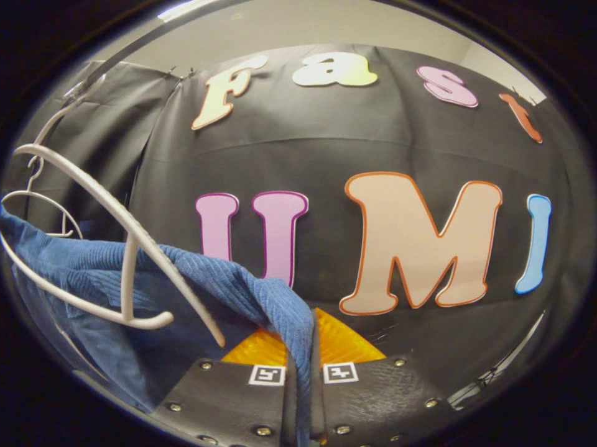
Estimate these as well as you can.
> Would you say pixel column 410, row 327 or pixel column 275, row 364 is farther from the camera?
Pixel column 410, row 327.
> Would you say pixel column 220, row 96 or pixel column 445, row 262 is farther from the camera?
Pixel column 220, row 96.
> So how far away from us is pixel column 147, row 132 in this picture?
52.5 cm.
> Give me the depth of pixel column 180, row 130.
54.2 cm.
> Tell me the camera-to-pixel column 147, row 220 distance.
52.1 cm.
